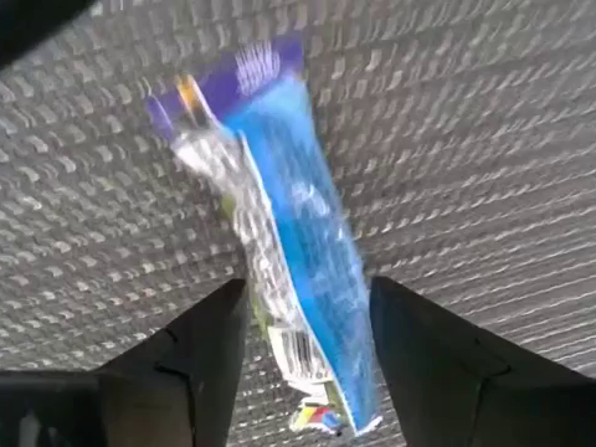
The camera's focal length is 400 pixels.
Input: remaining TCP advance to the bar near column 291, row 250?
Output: Along where the gripper points, the separation between its tips and the bar near column 291, row 250 is 0.010 m.
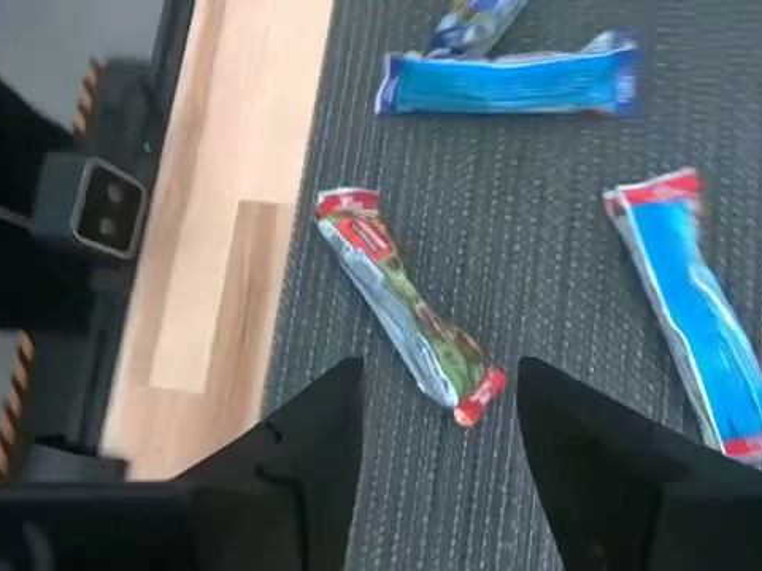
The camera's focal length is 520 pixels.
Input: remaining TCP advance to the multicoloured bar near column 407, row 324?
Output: Along where the gripper points, the separation between its tips and the multicoloured bar near column 407, row 324 is 0.132 m.
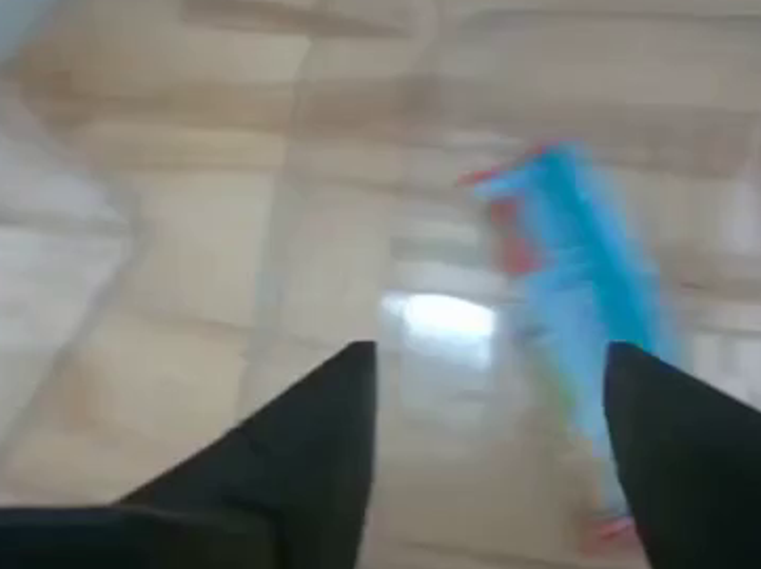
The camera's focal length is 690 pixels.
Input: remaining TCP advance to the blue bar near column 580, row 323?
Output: Along where the gripper points, the separation between its tips and the blue bar near column 580, row 323 is 0.087 m.
